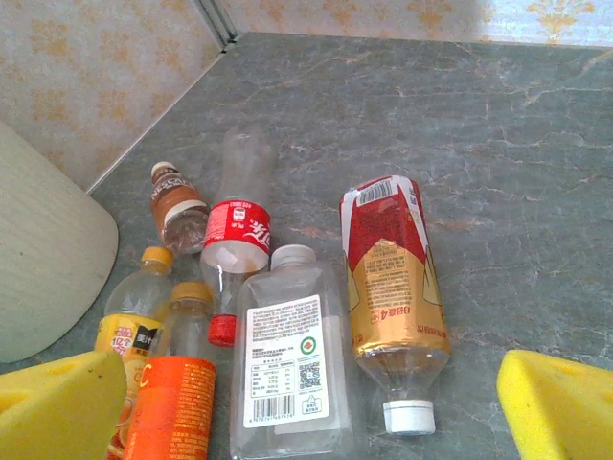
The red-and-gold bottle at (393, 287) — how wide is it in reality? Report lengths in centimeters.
Looks like 6.1 centimeters.
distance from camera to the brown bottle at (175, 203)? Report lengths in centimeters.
Maybe 37.7 centimeters.
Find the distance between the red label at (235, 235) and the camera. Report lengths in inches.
It's roughly 13.1 inches from the lens.
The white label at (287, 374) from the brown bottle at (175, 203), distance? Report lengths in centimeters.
About 21.1 centimeters.
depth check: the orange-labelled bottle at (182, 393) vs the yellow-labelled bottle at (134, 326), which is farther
That's the yellow-labelled bottle.
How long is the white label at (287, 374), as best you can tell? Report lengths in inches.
Around 3.2 inches long.
